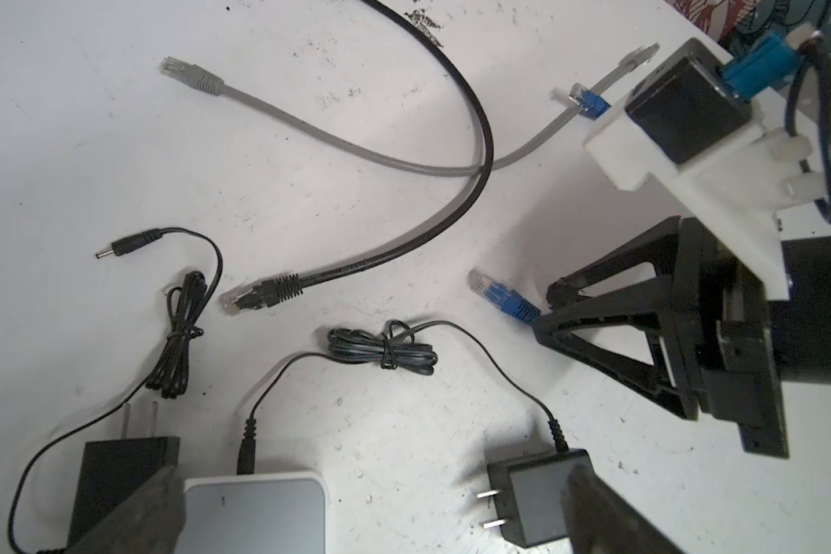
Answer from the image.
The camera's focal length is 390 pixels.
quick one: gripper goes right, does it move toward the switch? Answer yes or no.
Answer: no
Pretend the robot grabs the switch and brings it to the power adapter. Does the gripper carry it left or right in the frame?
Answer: right
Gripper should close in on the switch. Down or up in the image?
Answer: down
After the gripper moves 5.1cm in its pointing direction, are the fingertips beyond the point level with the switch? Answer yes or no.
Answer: yes
